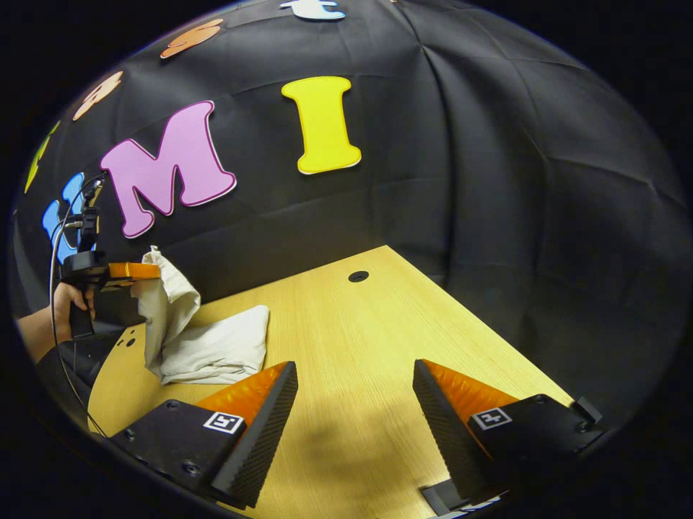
Measured from the camera, the pale trousers at pixel (208, 347) is 41.8 cm away.
Of pixel (212, 269) and the wooden table at pixel (374, 338), the camera is closer to the wooden table at pixel (374, 338).
Along the camera's viewing axis, pixel (491, 347) is 29.0 cm out.
Between the pale trousers at pixel (208, 347) and the wooden table at pixel (374, 338), the distance is 36.7 cm.
Pixel (206, 204) sits 48.7 cm from the camera.
Pixel (257, 291) and pixel (491, 347) sit about 61.5 cm from each other.
